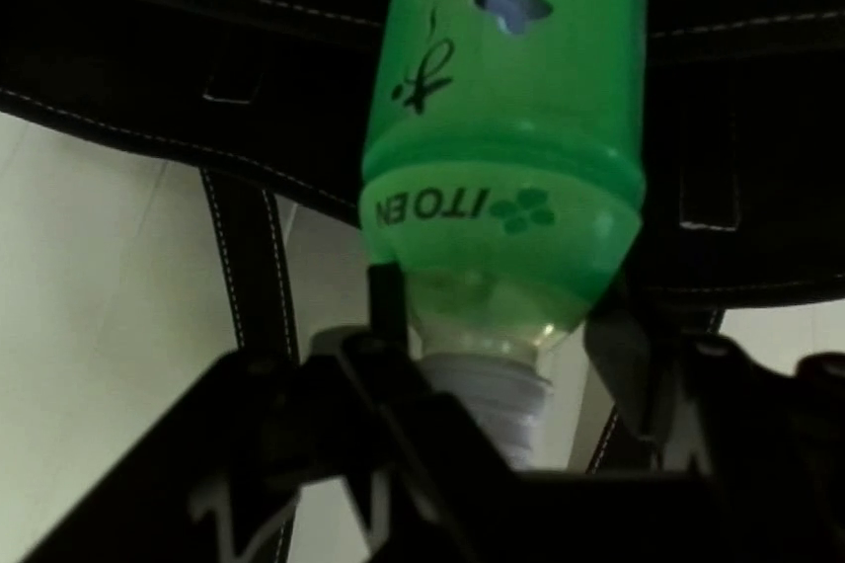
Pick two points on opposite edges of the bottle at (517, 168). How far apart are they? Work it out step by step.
Real size ≈ 5.9 cm
Opposite edges: (363, 164), (641, 172)
Size in the image = √((641 − 363)² + (172 − 164)²) = 278 px
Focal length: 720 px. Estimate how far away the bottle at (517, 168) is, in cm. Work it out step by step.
Depth = focal length × real size / size in the image = 720 × 5.9 / 278 = 15.3 cm
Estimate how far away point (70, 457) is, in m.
0.357
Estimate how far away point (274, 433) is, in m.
0.112
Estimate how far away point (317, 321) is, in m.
0.396
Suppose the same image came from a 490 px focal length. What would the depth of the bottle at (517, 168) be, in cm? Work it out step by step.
Depth = focal length × real size / size in the image = 490 × 5.9 / 278 = 10.4 cm
